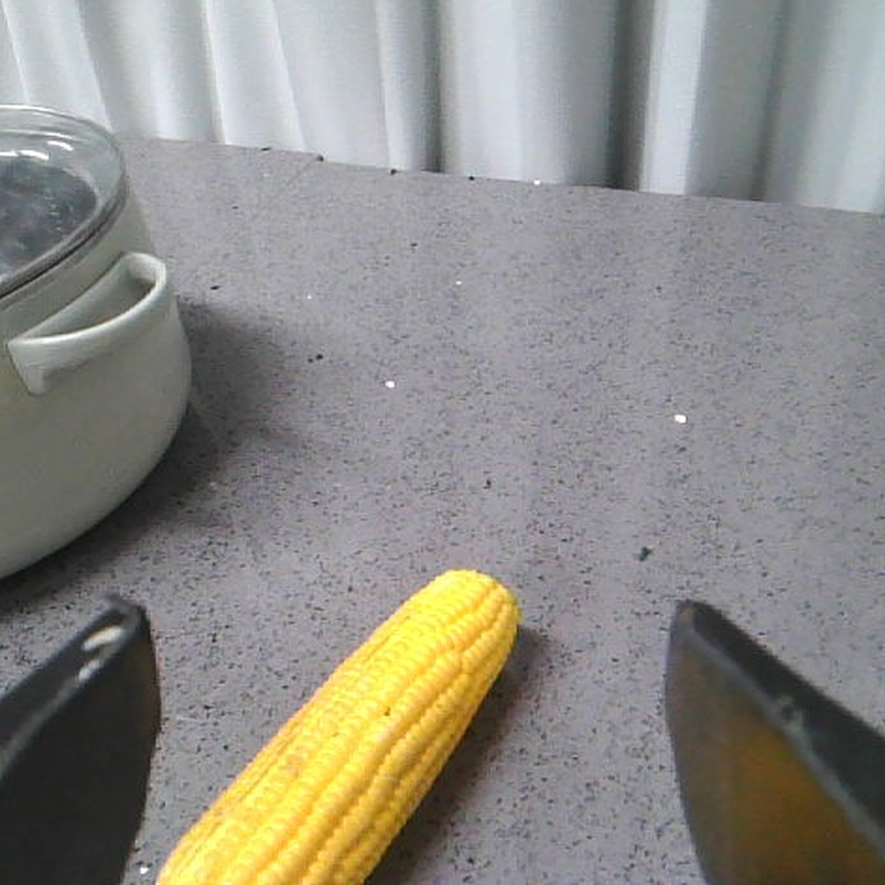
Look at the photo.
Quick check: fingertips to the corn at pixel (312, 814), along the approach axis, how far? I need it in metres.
0.111 metres
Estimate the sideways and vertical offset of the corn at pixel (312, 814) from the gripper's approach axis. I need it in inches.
left: 1.1 inches, down: 5.2 inches
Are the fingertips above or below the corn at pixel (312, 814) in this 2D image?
above
